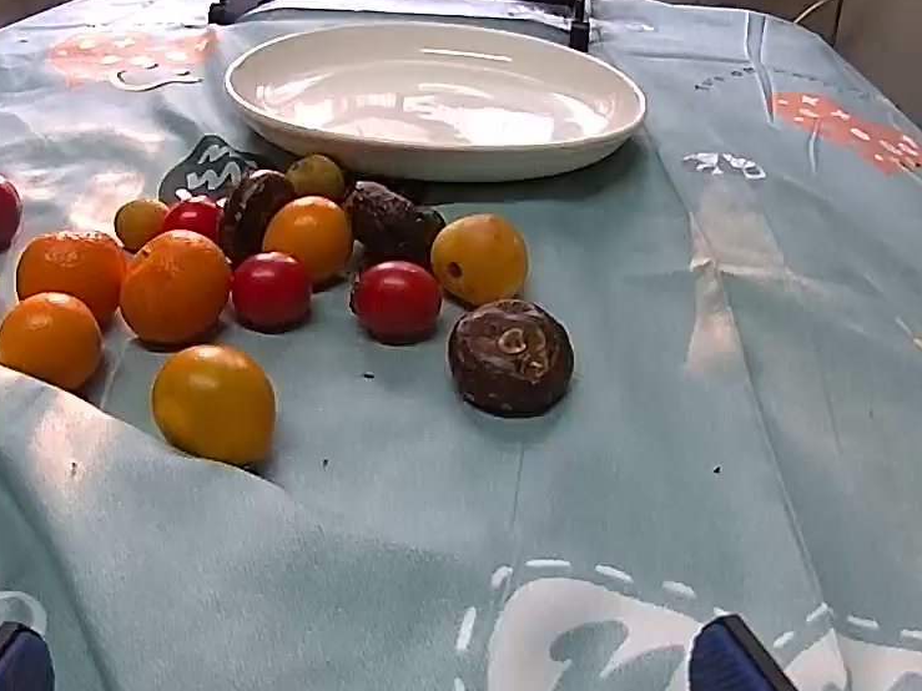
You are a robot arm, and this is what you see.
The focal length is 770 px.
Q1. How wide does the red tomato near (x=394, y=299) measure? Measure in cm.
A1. 3.3 centimetres.

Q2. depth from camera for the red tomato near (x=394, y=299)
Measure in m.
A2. 0.279 metres.

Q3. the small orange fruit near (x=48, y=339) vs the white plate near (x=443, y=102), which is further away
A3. The white plate.

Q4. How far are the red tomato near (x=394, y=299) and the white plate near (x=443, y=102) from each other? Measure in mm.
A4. 255 millimetres.

